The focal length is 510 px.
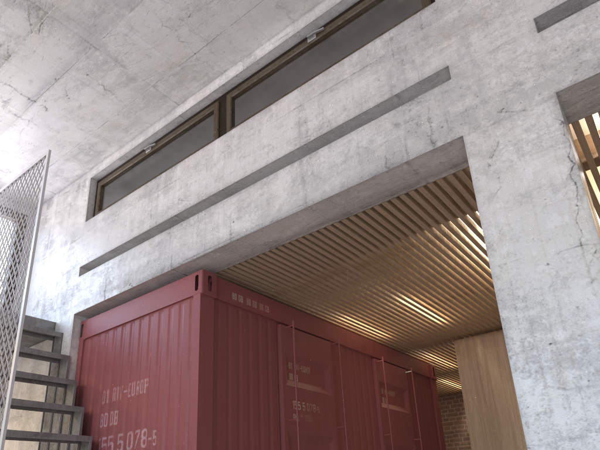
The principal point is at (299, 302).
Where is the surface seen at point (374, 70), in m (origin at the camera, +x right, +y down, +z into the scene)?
(0.53, -1.68, 3.71)

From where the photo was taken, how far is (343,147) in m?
3.69

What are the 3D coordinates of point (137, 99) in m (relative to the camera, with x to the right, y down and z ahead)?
(-1.64, -2.05, 5.20)

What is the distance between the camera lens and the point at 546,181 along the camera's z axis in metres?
2.71

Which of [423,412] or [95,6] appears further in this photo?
[423,412]

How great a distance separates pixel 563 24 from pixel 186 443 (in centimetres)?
377

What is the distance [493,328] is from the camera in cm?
674

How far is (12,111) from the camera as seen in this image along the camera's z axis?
527 cm

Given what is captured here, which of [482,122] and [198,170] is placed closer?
[482,122]

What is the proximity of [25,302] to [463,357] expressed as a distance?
516 centimetres

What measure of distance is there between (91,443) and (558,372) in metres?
3.96

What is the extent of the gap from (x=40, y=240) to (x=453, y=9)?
216 inches

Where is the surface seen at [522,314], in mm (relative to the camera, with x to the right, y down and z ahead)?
(1126, 60, 2602)

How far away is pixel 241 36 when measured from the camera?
4.56m

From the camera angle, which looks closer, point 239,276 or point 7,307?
point 7,307

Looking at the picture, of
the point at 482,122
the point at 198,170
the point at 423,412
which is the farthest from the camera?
the point at 423,412

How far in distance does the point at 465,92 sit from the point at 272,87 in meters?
1.99

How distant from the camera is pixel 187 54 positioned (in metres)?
4.71

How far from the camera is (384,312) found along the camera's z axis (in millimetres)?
5911

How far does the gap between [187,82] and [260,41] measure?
86 centimetres

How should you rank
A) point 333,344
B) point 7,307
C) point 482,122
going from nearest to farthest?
1. point 482,122
2. point 7,307
3. point 333,344

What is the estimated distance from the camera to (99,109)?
5.31 meters

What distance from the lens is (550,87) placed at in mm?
2835
